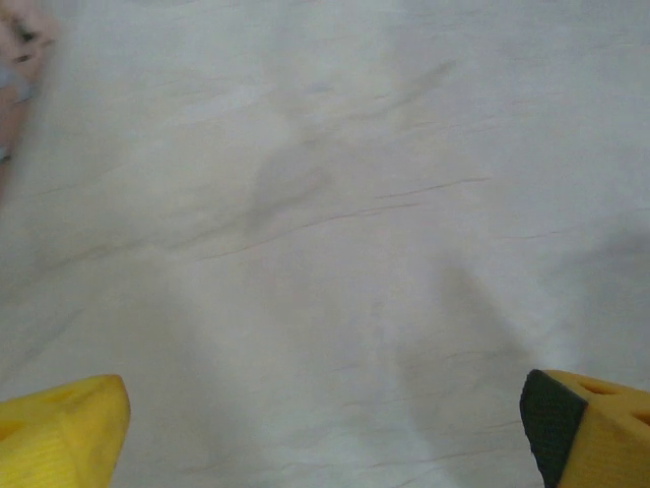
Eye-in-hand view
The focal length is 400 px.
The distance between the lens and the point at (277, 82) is 0.22 metres.
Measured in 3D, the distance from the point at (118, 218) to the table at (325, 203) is 0.11 metres.
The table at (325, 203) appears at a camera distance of 0.21 metres.
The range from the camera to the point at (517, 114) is 0.21 metres.
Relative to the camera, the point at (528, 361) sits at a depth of 0.19 metres.
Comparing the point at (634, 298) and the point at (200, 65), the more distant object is the point at (200, 65).
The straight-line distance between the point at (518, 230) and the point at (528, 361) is 0.06 metres.
